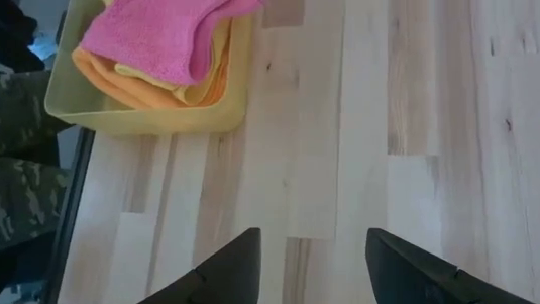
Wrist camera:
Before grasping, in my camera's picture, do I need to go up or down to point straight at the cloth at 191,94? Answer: up
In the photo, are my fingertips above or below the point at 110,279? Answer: above
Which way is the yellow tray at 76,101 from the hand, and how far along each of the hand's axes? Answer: 225 mm left, then 18 mm up, then 246 mm forward
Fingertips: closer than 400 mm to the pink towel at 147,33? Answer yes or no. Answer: yes
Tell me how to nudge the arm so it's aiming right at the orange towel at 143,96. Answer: 149 mm left, then 24 mm up
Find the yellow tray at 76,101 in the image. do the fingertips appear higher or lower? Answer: lower
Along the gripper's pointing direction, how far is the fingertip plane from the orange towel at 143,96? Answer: 235 mm
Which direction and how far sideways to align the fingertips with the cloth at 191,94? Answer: 98 mm left
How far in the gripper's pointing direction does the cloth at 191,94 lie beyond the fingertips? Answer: 222 mm
